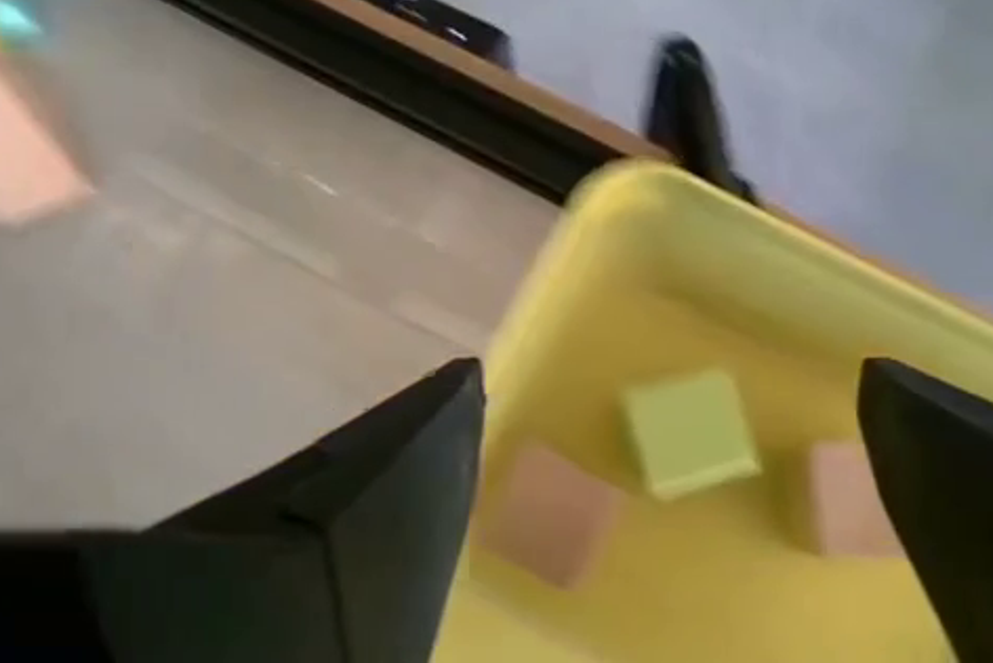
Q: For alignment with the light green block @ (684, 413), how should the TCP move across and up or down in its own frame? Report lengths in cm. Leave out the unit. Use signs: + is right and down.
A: (1.2, 4.1)
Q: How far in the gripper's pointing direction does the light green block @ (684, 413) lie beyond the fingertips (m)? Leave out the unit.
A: 0.065
